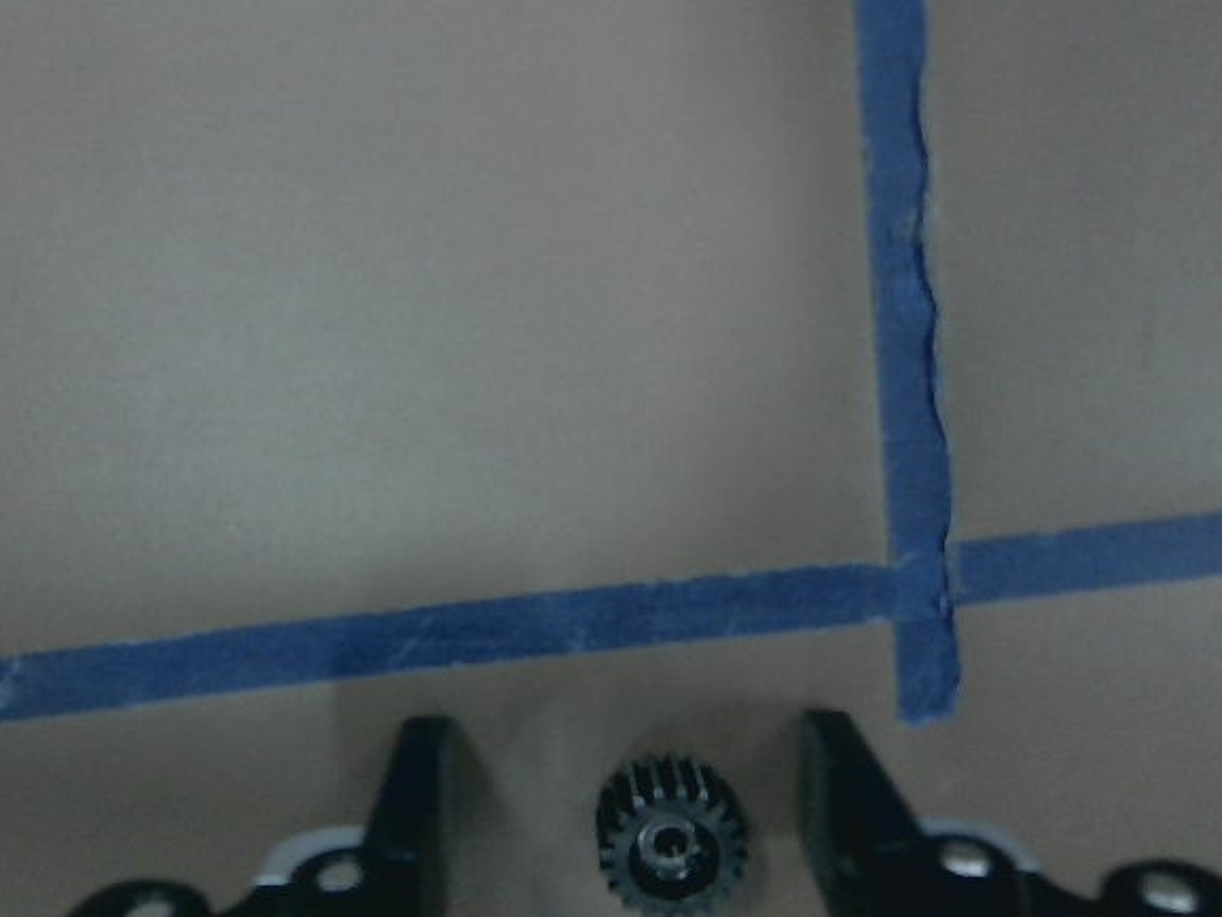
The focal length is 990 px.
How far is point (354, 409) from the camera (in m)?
0.15
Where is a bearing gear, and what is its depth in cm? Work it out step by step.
Position in the image: (668, 820)
Endpoints: (598, 836), (744, 836)
Size in pixels = 744 - 598 = 146 px
True size ≈ 2.3 cm
Depth = focal length × true size / size in pixels = 990 × 2.3 / 146 = 15.6 cm
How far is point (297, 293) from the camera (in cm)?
14.5
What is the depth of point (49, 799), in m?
0.16
